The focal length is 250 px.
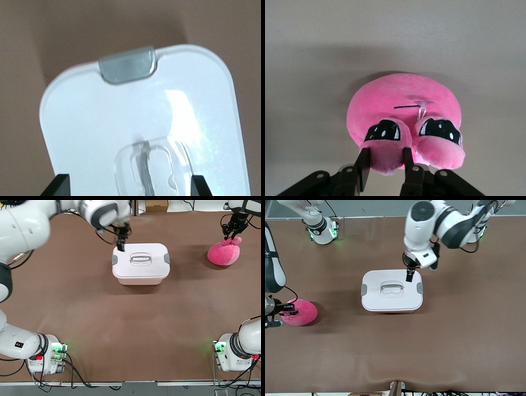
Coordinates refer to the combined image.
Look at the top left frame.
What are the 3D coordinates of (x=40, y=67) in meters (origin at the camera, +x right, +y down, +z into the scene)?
(-0.158, -0.053, 0.447)

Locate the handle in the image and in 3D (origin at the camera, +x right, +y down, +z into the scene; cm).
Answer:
(150, 191), at (2.6, 12.0, 31.7)

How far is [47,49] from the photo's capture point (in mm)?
441

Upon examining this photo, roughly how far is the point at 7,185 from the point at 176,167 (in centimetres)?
34.9

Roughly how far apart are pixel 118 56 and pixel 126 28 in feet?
0.558

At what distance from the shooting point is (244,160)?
310 mm

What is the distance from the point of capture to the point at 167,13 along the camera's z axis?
425 millimetres

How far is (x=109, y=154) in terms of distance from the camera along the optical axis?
1.014ft

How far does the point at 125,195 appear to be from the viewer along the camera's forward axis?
320 millimetres

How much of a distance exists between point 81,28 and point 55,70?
8.6 centimetres

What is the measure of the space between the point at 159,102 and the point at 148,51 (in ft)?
0.198

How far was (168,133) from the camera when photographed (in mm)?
302

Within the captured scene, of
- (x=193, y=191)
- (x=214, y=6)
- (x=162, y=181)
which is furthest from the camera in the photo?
(x=214, y=6)

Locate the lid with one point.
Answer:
[91,120]

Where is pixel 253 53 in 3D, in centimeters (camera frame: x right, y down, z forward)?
(22.0, -8.0, 43.2)

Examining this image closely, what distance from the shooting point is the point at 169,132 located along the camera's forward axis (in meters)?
0.302

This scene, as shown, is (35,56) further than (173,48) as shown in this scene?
Yes

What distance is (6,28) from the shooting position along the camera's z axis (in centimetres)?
43.7

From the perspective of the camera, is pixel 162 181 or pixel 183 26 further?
pixel 183 26
